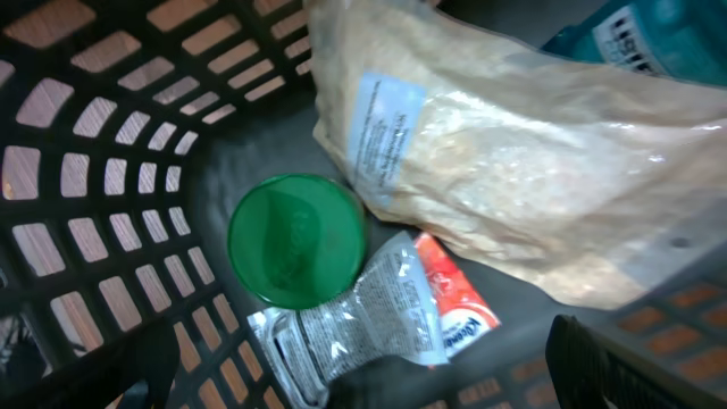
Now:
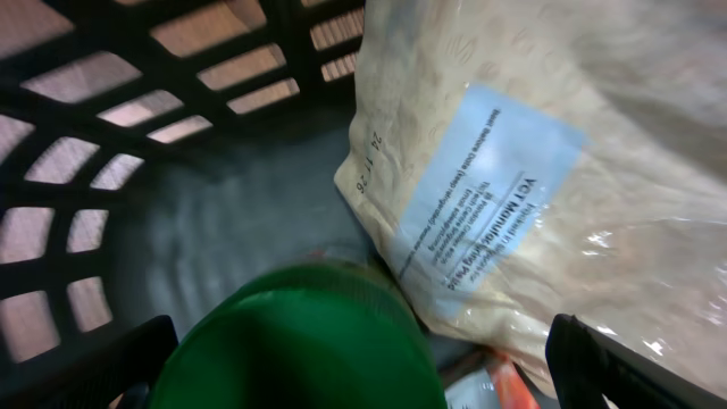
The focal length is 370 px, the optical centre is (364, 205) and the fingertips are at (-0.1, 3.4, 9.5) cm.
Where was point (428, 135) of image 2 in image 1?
[349, 100]
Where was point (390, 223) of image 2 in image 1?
[343, 153]
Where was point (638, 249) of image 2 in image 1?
[464, 146]
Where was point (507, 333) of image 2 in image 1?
[421, 213]
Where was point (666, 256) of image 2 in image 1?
[478, 148]
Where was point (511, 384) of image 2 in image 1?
[424, 242]
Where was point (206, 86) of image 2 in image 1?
[232, 87]
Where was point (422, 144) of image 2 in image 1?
[347, 105]
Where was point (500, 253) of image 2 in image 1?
[398, 159]
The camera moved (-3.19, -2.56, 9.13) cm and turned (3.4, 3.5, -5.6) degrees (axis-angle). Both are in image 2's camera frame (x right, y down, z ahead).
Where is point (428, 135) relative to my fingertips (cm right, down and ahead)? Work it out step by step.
In image 1: (349, 100)
Lens distortion: small
Without the rotation = (349, 100) rotated by (-3.4, -3.5, 5.6) degrees = (336, 121)
Parallax in x = 336 - 428 = -92 px
Pixels from centre = 336 - 364 = -28 px
Depth = (focal length * move right - pixels from centre * move ahead) / parallax = (370 * (-3.19) - (-28) * 9.13) / (-92) = (-1180.3 - (-255.64)) / (-92) = -924.66 / (-92) = 10.1 cm
Right of the camera = (x - centre x) * depth / focal length = (428 - 364) * 10.1 / 370 = 1.7 cm
Down from the camera = (y - centre y) * depth / focal length = (135 - 205) * 10.1 / 370 = -1.9 cm
Offset = (right, down, depth) - fingertips = (1.7, -1.9, 10.1) - (-0.1, 3.4, 9.5) = (1.8, -5.3, 0.6) cm
If I closed now, would that point be between the fingertips? no
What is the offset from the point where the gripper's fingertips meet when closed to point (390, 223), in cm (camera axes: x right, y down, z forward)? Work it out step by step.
In image 1: (343, 153)
Lens distortion: small
Without the rotation = (343, 153) rotated by (-3.4, -3.5, 5.6) degrees = (325, 172)
Parallax in x = 325 - 390 = -65 px
Pixels from centre = 325 - 364 = -39 px
Depth = (focal length * move right - pixels from centre * move ahead) / parallax = (370 * (-3.19) - (-39) * 9.13) / (-65) = (-1180.3 - (-356.07)) / (-65) = -824.23 / (-65) = 12.7 cm
Right of the camera = (x - centre x) * depth / focal length = (390 - 364) * 12.7 / 370 = 0.9 cm
Down from the camera = (y - centre y) * depth / focal length = (223 - 205) * 12.7 / 370 = 0.6 cm
Offset = (right, down, depth) - fingertips = (0.9, 0.6, 12.7) - (-0.1, 3.4, 9.5) = (1.0, -2.8, 3.2) cm
If I closed now, would that point be between the fingertips? no
